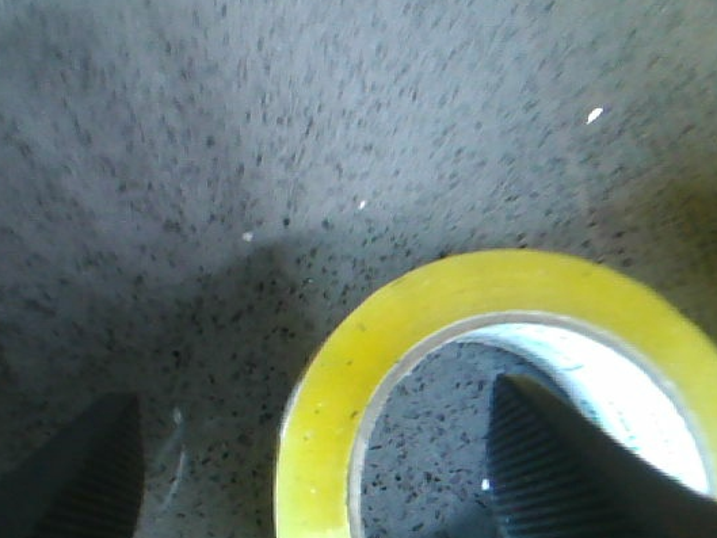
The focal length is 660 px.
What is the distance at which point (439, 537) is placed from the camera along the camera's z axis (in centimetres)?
20.1

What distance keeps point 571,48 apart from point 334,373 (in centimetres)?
15.0

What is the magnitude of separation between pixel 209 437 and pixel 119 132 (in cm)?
10.1

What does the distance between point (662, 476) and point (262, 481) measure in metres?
0.133

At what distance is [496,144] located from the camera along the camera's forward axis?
224mm

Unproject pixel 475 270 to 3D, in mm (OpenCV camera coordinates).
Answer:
(28, 0, 162)

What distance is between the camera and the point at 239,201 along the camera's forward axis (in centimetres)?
21.4

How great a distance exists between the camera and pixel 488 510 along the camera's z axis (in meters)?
0.203

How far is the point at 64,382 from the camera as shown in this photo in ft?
0.623

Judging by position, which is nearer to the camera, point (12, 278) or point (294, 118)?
point (12, 278)

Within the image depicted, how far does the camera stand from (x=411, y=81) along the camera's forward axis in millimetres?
228

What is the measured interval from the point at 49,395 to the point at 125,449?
0.339 ft

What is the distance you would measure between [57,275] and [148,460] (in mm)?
62

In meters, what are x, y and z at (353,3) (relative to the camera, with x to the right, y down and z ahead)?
(-0.002, -0.093, 0.233)

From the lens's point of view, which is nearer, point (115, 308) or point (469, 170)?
point (115, 308)

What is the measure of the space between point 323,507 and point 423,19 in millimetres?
167

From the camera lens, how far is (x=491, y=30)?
0.234 m

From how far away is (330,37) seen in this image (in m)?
0.230

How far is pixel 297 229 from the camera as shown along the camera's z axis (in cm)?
21.4

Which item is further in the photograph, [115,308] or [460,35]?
[460,35]

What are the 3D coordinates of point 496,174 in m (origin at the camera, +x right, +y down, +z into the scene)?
(0.046, -0.031, 0.222)
